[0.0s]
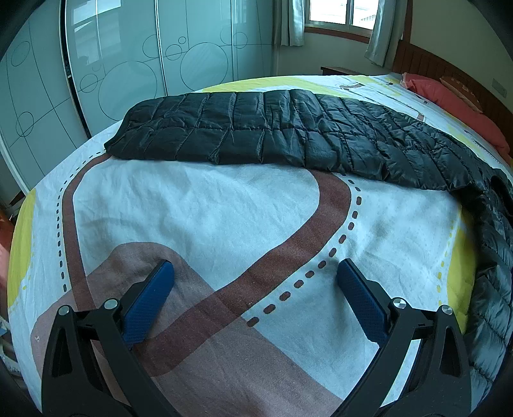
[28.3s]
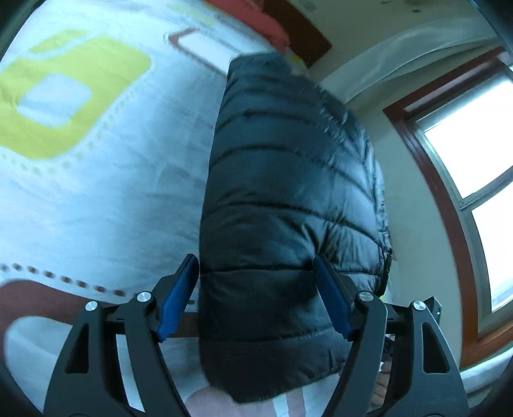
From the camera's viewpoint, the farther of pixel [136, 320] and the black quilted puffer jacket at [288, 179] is the black quilted puffer jacket at [288, 179].
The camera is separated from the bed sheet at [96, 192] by 9.8 centimeters.
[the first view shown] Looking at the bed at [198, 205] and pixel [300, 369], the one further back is the bed at [198, 205].
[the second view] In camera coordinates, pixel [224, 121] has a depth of 16.8 centimeters.
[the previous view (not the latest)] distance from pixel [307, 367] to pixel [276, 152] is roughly 14.6 centimeters
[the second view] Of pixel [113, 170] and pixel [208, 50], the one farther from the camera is pixel [208, 50].
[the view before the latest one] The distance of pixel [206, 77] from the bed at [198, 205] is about 193.3 centimeters.
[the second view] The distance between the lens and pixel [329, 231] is 12.3 centimeters.
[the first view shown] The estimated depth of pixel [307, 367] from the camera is 6.8 centimeters.
